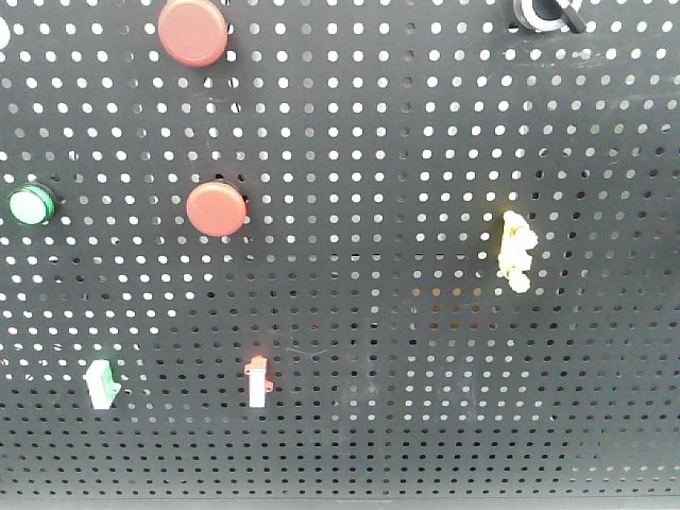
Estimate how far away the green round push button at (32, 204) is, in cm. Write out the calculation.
Actual size: about 2.9 cm
Edges: (10, 204), (55, 204)
Size in pixels = 55 - 10 = 45 px
Focal length: about 520 px
Distance from the camera = focal length * actual size / size in pixels = 520 * 2.9 / 45 = 33.5 cm
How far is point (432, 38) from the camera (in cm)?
32.4
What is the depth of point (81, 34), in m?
0.32
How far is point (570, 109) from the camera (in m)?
0.34
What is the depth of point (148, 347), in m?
0.42
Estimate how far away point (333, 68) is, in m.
0.33
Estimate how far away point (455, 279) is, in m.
0.40
